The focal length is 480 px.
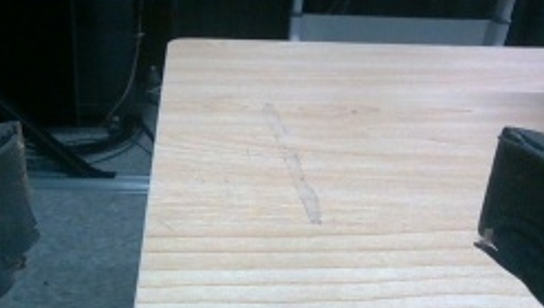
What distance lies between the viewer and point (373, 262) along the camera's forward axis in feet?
0.70

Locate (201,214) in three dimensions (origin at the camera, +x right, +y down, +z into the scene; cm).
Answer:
(-3.4, 2.9, 22.8)

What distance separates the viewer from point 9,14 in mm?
1070

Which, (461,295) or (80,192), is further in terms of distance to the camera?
(80,192)

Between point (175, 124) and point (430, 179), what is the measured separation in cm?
15.6

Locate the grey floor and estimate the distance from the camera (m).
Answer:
[64, 304], 0.737 m

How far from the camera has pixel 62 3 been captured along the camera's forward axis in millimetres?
1107

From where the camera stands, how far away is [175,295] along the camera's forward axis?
183 mm

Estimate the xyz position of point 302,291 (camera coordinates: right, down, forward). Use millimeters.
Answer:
(11, 54, 193)

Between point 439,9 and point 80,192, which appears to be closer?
point 80,192

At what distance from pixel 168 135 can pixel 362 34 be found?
110.8 cm

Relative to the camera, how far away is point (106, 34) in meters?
1.22

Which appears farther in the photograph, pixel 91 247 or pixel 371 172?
pixel 91 247

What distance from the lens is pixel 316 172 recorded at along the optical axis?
272mm

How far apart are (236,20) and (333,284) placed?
3.853 ft

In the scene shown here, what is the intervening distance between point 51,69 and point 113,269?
2.110 feet

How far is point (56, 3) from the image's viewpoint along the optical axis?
3.612 ft

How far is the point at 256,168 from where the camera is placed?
0.27 metres
